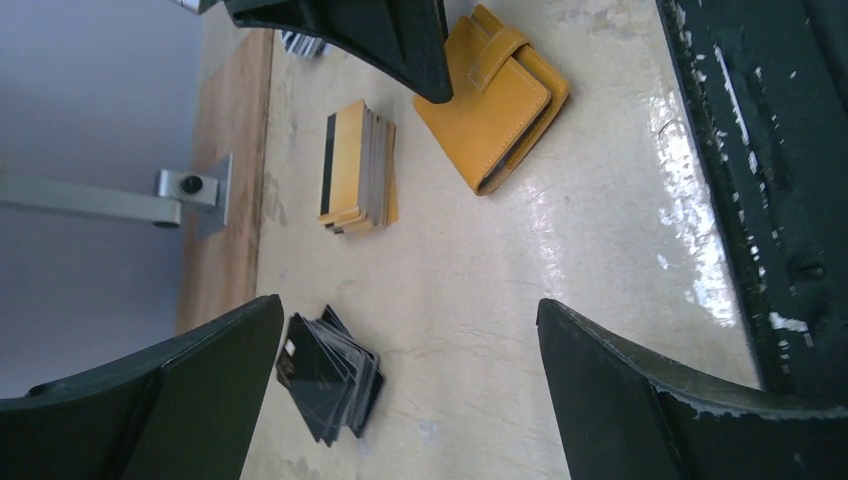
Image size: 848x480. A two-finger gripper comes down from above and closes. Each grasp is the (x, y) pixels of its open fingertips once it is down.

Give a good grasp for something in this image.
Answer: [[342, 450], [385, 350]]

